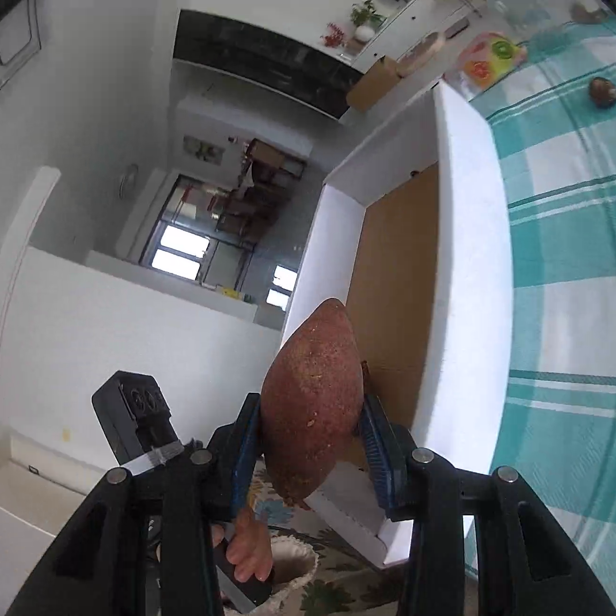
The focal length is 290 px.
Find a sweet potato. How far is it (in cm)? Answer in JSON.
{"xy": [312, 392], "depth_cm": 9.3}
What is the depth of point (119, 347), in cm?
167.9
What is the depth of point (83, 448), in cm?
149.4
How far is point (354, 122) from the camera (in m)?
2.487
